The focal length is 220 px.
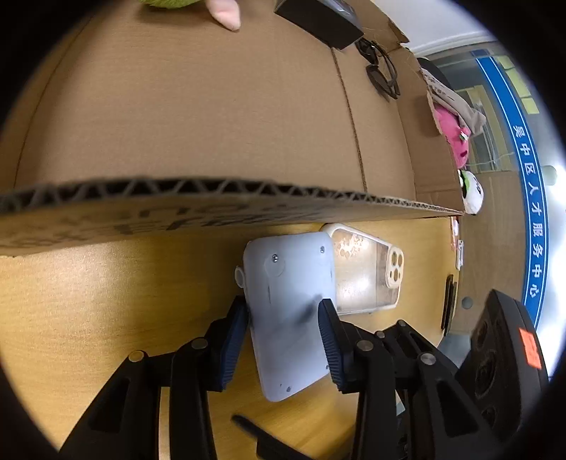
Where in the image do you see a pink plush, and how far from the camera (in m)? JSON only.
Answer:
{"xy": [456, 141], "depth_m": 0.382}

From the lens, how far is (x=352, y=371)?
0.066 m

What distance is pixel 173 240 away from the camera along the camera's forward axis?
10.1cm

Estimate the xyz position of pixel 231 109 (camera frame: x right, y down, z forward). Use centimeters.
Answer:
(-3.2, -8.3, 11.3)

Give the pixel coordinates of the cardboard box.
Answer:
[212, 197]

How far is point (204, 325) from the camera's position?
110 millimetres

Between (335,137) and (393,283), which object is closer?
(335,137)

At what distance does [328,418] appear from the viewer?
0.583ft

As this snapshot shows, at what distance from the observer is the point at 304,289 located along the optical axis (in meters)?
0.122

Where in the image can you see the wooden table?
(88,301)

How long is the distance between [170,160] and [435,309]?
1.872ft

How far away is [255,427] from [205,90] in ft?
0.780

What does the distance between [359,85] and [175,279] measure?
28.7cm

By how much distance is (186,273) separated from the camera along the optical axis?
10.5 centimetres

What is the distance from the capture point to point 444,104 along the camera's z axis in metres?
0.410

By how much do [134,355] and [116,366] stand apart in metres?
0.041

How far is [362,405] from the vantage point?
4.8cm

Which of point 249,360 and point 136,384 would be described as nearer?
point 136,384

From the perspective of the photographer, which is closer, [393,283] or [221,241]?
[221,241]

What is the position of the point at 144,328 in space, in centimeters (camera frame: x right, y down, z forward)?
(-7.2, 4.3, 9.0)
